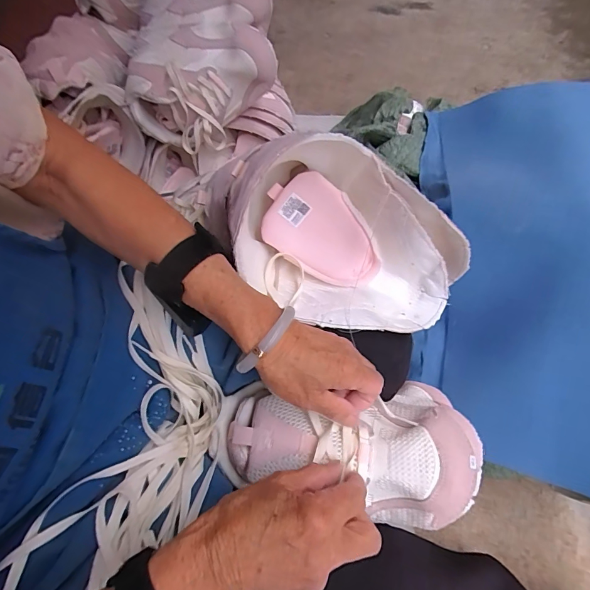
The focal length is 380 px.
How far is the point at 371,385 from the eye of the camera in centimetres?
32.0

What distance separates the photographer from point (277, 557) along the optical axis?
0.782ft

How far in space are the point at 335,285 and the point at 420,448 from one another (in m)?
0.166

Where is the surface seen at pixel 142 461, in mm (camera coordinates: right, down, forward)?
(-133, 145, 334)

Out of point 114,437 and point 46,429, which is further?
point 114,437

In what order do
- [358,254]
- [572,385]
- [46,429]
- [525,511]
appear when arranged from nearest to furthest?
1. [46,429]
2. [358,254]
3. [572,385]
4. [525,511]

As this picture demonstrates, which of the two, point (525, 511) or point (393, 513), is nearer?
point (393, 513)

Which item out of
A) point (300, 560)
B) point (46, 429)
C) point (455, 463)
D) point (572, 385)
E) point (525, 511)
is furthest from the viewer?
point (525, 511)

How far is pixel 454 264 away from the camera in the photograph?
0.368m

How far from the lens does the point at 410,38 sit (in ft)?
3.731

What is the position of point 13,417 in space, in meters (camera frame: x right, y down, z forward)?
(-0.187, 0.081, 0.255)

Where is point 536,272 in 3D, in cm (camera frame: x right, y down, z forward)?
(38.0, -3.6, 60.4)

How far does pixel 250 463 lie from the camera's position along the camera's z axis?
33.1 cm

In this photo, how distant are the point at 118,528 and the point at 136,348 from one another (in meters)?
0.148

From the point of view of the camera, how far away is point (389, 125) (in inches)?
31.98

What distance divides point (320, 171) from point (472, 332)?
0.395 m

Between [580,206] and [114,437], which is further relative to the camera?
[580,206]

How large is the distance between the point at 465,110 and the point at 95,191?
84.1cm

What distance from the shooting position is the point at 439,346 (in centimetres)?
61.6

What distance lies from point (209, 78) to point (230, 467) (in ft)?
1.761

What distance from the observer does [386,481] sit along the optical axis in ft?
1.042

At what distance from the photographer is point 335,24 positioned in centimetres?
130.1

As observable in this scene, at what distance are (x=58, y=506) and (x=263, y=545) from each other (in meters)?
0.177
